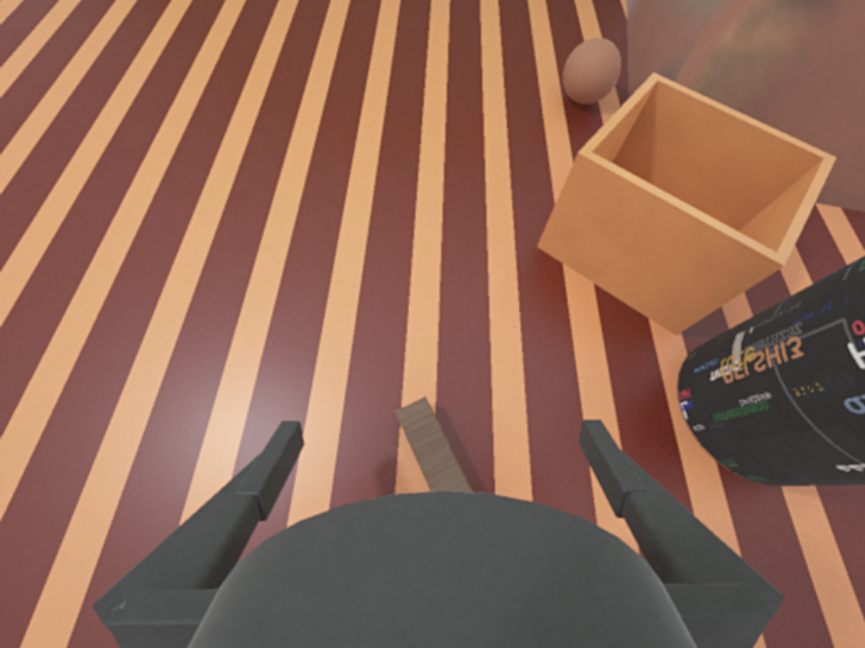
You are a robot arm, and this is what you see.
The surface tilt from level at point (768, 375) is 90 deg.
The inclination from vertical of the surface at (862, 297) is 0 deg.
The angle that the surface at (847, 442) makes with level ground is 90 deg.
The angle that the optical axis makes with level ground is 65 deg.
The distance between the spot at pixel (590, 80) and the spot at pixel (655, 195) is 6.2in.
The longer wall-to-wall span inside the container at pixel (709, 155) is 3.3in.
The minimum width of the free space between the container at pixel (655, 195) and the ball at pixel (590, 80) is 2.5in.
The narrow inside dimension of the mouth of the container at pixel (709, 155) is 2.8in.
